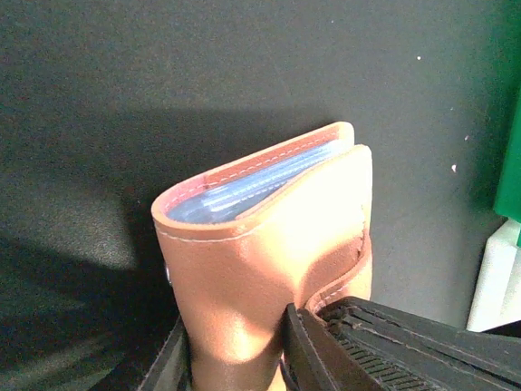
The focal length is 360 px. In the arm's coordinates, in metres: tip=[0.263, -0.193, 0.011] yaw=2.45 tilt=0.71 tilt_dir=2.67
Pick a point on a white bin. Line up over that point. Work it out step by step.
White bin: pixel (498, 282)
Where the gripper would land: (238, 326)
Error right in the image ≈ 0.253 m
Error up in the image ≈ -0.078 m (measured parallel to the ground, though from here the point appears above the landing spot)
Image right, in the arm's axes = (cos(yaw), sin(yaw)) = (cos(2.45), sin(2.45)) = (-0.770, 0.638)
Image up, in the arm's axes = (-sin(yaw), cos(yaw)) = (-0.638, -0.770)
Move = error right × image right + error up × image up = 0.253 × (-0.770, 0.638) + (-0.078) × (-0.638, -0.770) = (-0.145, 0.221) m
Target = tip + move = (0.263, -0.193) + (-0.145, 0.221) = (0.118, 0.028) m
Distance to move = √((-0.145)² + 0.221²) = 0.264 m
Lined up to begin with (within 0.02 m)? 0.264 ≥ 0.02, so no
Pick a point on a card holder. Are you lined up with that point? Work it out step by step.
Card holder: pixel (263, 245)
Where the gripper would land: (238, 326)
Error right in the image ≈ -0.002 m
Error up in the image ≈ 0.029 m
Image right, in the arm's axes = (cos(yaw), sin(yaw)) = (cos(2.45), sin(2.45)) = (-0.770, 0.638)
Image up, in the arm's axes = (-sin(yaw), cos(yaw)) = (-0.638, -0.770)
Move = error right × image right + error up × image up = -0.002 × (-0.770, 0.638) + 0.029 × (-0.638, -0.770) = (-0.017, -0.024) m
Target = tip + move = (0.263, -0.193) + (-0.017, -0.024) = (0.246, -0.217) m
Distance to move = √((-0.017)² + (-0.024)²) = 0.029 m
Lined up (within 0.02 m)? 0.029 ≥ 0.02, so no
